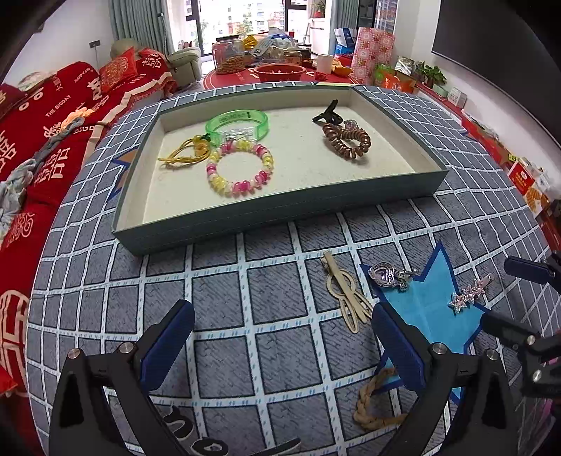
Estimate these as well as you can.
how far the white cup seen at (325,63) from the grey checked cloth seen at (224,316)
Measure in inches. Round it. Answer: Just about 43 in.
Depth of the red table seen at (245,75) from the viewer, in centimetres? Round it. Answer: Looks like 75 cm.
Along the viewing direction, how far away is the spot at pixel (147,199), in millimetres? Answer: About 177 mm from the camera.
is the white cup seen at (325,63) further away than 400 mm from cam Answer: Yes
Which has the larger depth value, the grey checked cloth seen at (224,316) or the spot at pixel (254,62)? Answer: The spot at pixel (254,62) is more distant.
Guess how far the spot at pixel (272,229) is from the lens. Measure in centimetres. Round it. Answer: Close to 16 cm.
